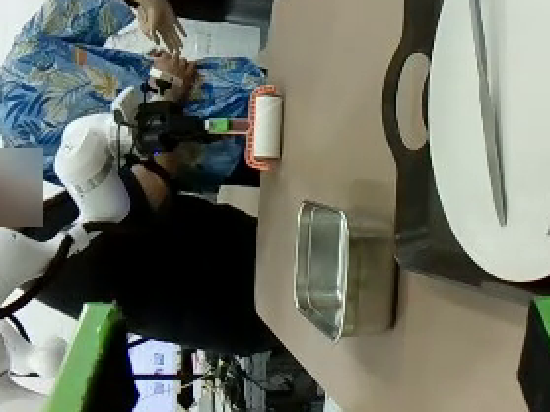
Would point (8, 243) be farther from the viewpoint than point (444, 284)?
(A) Yes
(B) No
A
Is point (416, 320) out past 80cm from the camera?
(A) No
(B) Yes
A
What distance is point (75, 60) from the camera at?
(A) 82.2cm
(B) 18.1cm
(C) 175.1cm
(D) 38.6cm
C
At what distance from the camera does point (40, 274) appear?
(A) 39.7cm
(B) 67.2cm
(C) 193.0cm
(D) 113.9cm
D
Report the point-to-point distance between point (444, 284) and point (40, 274).
(A) 26.3cm
(B) 133.2cm
(C) 77.5cm
(D) 45.1cm
C
Estimate depth: point (422, 353).
(A) 118.5cm
(B) 60.6cm
(C) 31.0cm
(D) 15.9cm
B
Let me know the depth of point (414, 170).
(A) 60.0cm
(B) 32.3cm
(C) 111.4cm
A
